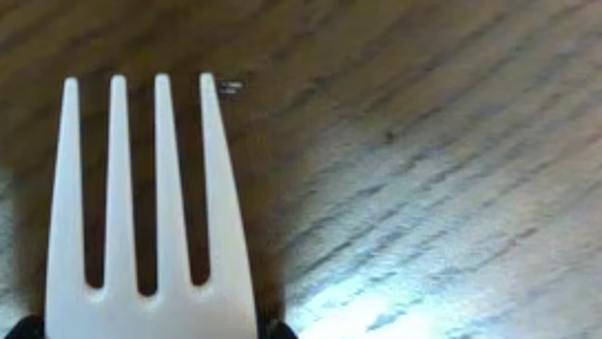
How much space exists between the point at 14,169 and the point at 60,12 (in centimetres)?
2.0

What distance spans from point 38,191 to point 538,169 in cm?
5.8

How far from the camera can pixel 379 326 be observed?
97 millimetres

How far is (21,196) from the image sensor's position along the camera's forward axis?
8.3cm

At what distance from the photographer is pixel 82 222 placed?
0.083m

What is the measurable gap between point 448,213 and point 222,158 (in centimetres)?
2.8

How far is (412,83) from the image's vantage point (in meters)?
0.083

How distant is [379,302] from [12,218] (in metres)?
0.047

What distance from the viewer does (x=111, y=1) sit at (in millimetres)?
75

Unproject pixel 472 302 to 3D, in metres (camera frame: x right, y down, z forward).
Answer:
(0.020, 0.016, 0.096)

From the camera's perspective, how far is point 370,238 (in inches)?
3.58

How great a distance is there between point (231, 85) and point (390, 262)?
0.099 feet

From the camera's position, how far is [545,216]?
92 millimetres

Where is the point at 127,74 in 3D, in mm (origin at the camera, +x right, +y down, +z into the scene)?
(-19, -11, 78)

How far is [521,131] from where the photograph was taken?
87 mm

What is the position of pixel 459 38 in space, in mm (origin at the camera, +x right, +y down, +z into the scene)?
(17, -14, 82)

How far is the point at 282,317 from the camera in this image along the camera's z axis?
0.310 feet
